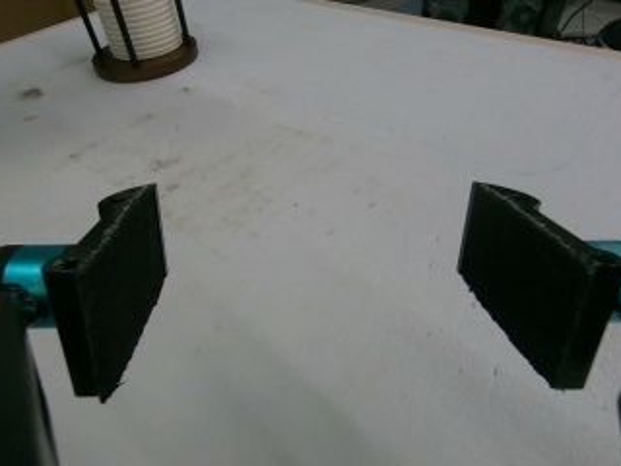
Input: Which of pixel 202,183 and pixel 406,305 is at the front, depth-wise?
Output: Pixel 406,305.
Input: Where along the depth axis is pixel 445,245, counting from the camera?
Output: ~22.5 centimeters.
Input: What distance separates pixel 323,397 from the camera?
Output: ~16.9 centimeters.
